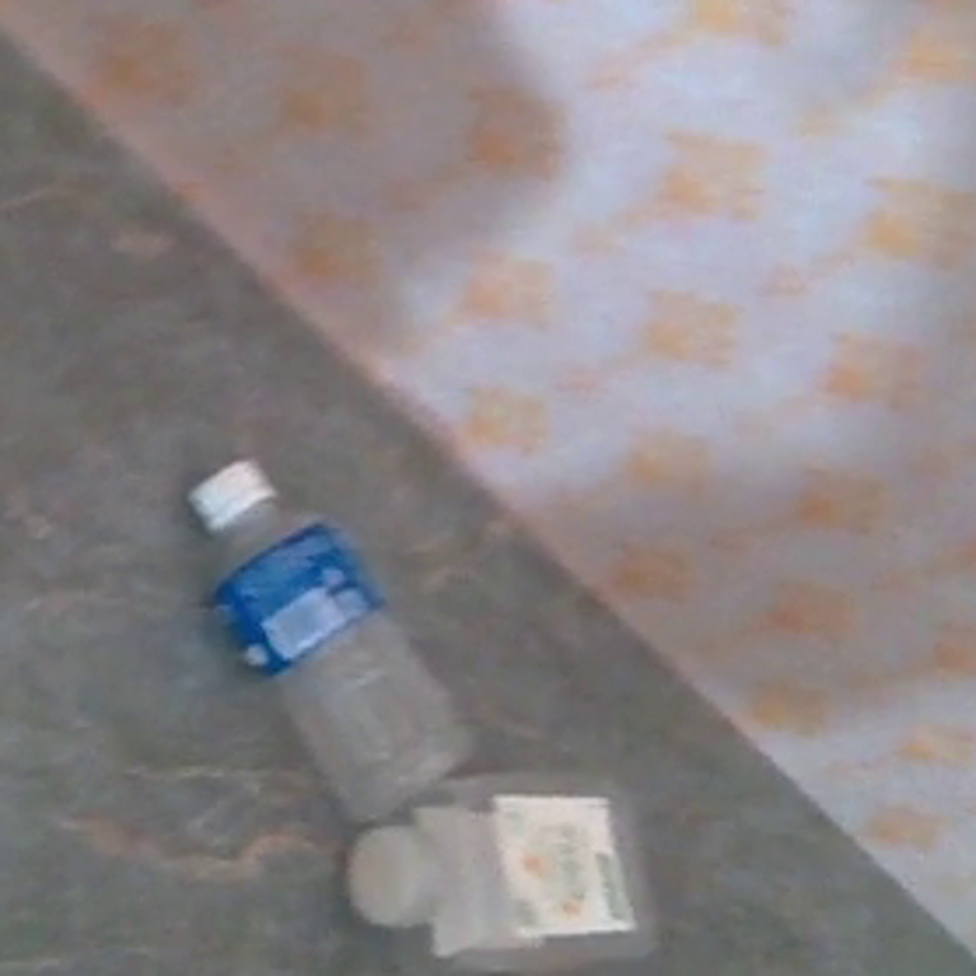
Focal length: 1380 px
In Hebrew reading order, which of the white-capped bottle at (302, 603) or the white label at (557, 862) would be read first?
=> The white label
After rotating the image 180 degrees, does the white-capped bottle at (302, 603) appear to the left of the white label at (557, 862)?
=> No
